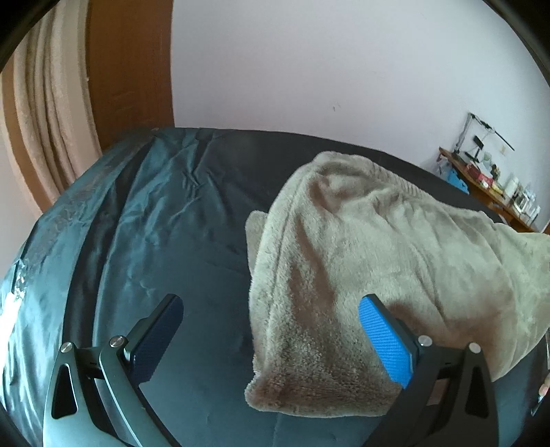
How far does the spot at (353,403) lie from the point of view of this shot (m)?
About 0.10 m
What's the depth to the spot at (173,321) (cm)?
About 9 cm
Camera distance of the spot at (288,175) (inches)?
About 12 in
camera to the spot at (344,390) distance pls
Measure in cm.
About 10 cm
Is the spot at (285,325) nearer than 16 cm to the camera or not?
Yes
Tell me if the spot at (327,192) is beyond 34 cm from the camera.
No
